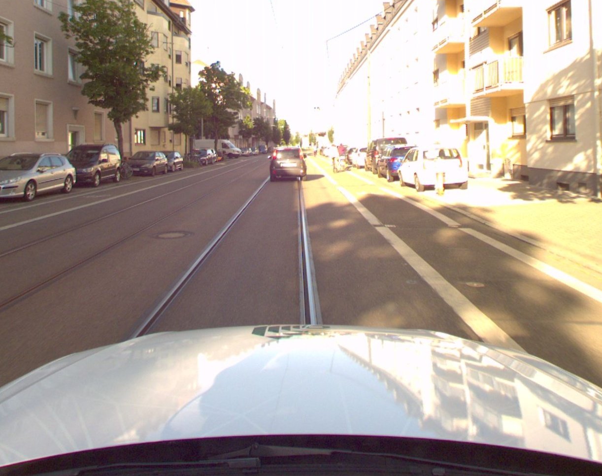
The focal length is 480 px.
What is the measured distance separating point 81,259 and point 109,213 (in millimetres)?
4931

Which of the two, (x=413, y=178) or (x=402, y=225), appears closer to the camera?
(x=402, y=225)

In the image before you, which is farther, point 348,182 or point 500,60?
point 348,182

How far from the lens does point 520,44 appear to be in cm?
1688

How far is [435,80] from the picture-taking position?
2632cm

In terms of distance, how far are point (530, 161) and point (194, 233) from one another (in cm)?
1234

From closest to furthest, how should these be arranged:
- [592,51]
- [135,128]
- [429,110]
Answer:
[592,51]
[429,110]
[135,128]

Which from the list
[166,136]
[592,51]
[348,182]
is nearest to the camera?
[592,51]

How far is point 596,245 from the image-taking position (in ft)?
24.0

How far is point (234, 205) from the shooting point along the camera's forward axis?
12.4m

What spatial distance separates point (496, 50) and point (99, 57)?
63.1 feet

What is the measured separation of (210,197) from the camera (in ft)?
46.8

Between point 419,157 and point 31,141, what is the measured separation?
57.2ft

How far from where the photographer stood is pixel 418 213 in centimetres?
1074

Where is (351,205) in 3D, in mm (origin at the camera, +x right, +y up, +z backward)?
(1219, 834, -11965)

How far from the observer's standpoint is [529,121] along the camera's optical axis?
15.8 metres

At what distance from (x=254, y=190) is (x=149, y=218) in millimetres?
6078

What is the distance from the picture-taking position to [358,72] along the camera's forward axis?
54.5 m

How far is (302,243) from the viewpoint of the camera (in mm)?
7637

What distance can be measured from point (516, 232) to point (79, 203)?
37.8ft

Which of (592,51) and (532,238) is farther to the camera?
(592,51)

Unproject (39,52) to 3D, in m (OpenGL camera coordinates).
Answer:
(-13.09, 9.02, -22.11)

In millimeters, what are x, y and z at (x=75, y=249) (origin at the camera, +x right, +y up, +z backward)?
(-3487, -150, -7401)
